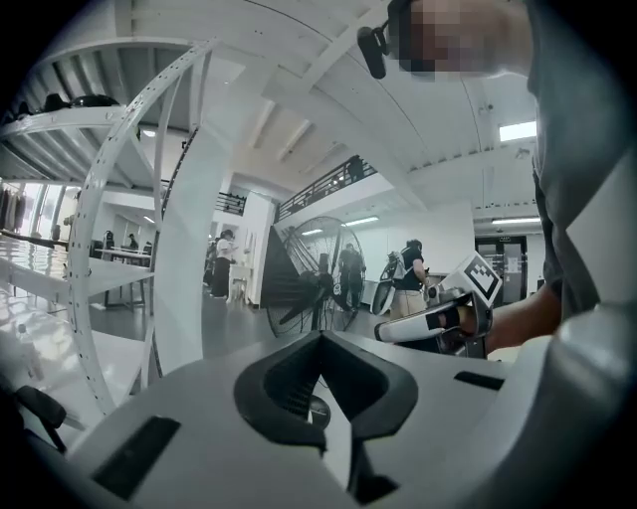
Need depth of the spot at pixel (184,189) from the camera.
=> 0.53 m
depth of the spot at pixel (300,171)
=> 5.20 m
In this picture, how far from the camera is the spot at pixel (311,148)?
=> 4.30 m
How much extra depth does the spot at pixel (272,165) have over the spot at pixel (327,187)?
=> 0.90 m
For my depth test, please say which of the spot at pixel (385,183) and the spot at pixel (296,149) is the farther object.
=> the spot at pixel (296,149)
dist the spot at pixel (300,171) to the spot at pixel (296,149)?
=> 0.90 m
